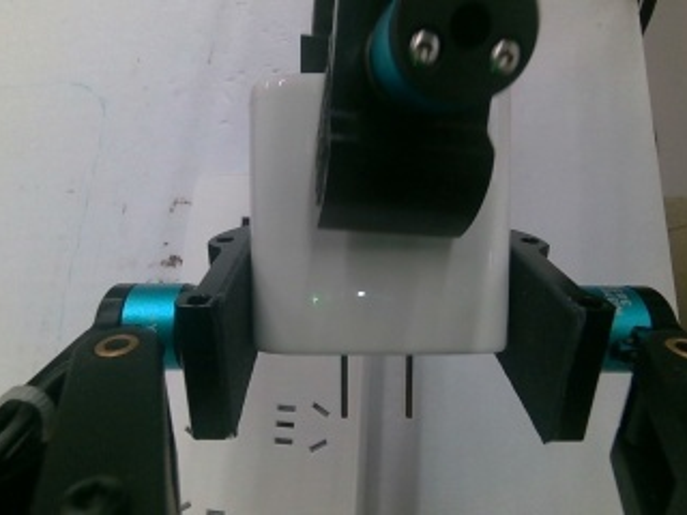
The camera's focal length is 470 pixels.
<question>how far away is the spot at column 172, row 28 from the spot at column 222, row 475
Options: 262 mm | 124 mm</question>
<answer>262 mm</answer>
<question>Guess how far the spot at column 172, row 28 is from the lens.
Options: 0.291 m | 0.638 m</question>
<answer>0.291 m</answer>
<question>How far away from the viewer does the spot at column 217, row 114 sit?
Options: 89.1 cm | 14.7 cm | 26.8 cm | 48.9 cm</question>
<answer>26.8 cm</answer>
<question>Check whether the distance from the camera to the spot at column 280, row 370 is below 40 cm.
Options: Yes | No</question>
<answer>Yes</answer>
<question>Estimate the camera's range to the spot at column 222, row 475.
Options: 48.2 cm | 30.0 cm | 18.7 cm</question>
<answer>18.7 cm</answer>
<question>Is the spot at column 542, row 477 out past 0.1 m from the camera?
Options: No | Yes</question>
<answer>Yes</answer>
